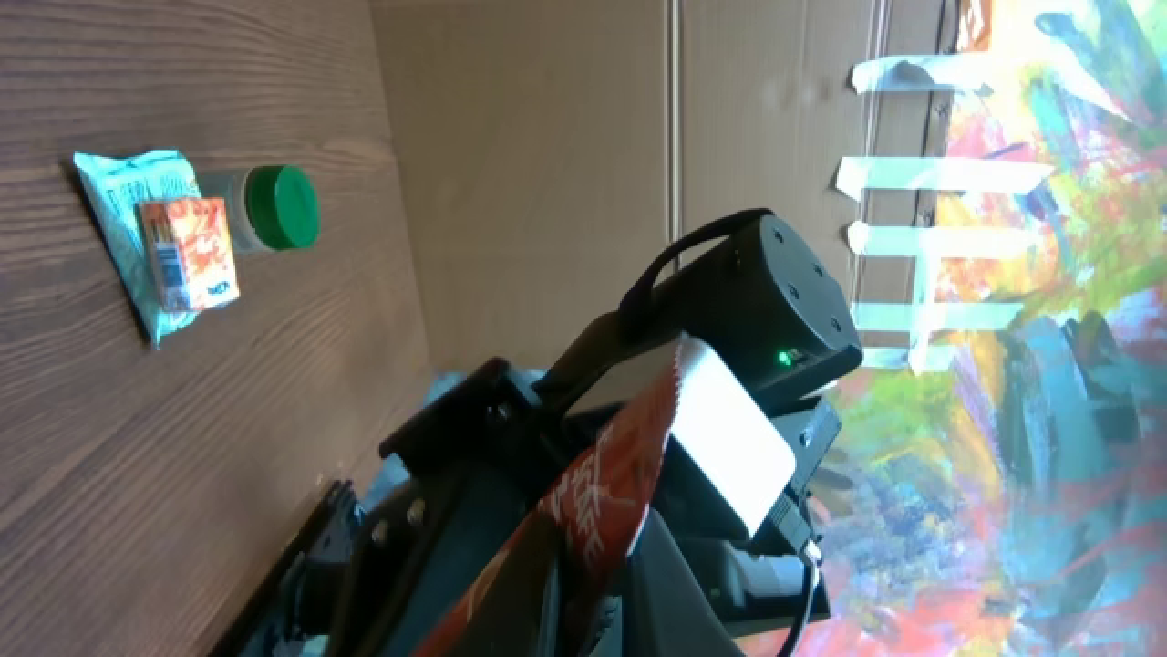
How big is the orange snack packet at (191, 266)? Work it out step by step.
True size ≈ 7.4 cm
Edges: (180, 199), (198, 309)
Size in pixels = sqrt((198 - 180)^2 + (309 - 199)^2) = 111 px
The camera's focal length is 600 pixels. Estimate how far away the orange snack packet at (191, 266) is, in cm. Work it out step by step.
Depth = focal length * true size / size in pixels = 600 * 7.4 / 111 = 40.0 cm
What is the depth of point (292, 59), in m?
0.63
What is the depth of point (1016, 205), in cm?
96.4
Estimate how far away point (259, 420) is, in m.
0.54
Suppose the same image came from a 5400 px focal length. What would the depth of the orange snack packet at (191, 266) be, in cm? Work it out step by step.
Depth = focal length * true size / size in pixels = 5400 * 7.4 / 111 = 360.0 cm
